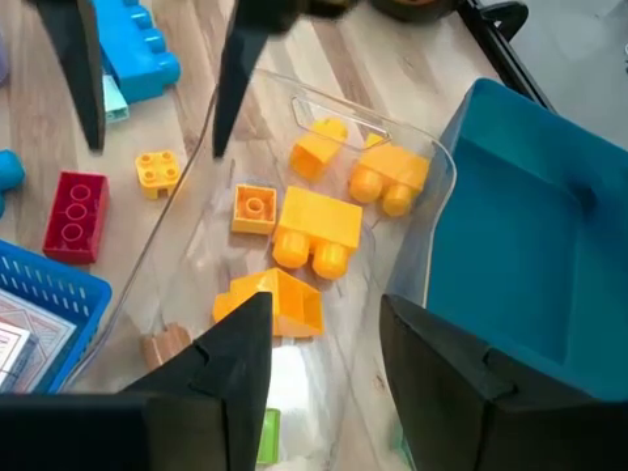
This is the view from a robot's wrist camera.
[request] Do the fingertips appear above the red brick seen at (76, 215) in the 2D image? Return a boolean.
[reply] False.
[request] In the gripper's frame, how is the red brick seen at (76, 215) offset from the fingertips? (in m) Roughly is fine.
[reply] It's 0.16 metres left, 0.04 metres down and 0.20 metres forward.
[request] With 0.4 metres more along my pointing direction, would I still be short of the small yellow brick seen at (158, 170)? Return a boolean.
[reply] false
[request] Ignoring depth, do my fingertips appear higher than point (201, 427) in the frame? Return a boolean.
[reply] True.
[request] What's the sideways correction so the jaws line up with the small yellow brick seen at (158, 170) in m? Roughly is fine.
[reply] Looks like 0.11 metres left.
